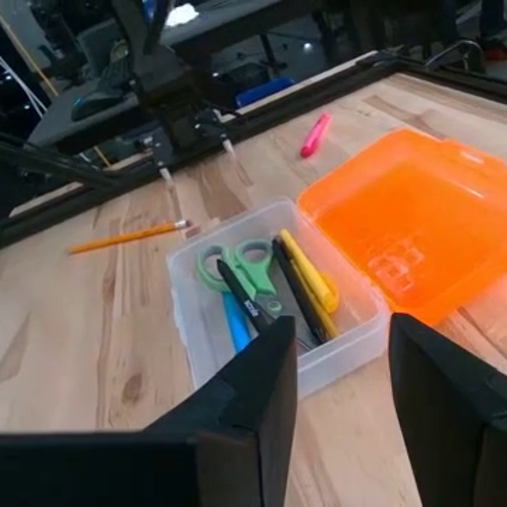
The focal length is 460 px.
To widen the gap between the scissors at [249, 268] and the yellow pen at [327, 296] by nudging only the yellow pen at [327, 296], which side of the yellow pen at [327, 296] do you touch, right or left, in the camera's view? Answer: Left.
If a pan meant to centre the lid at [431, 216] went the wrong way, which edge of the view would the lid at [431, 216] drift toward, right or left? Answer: Right.
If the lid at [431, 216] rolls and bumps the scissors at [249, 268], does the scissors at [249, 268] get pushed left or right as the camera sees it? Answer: Left.
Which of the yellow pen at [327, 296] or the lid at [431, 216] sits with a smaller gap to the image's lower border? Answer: The yellow pen.
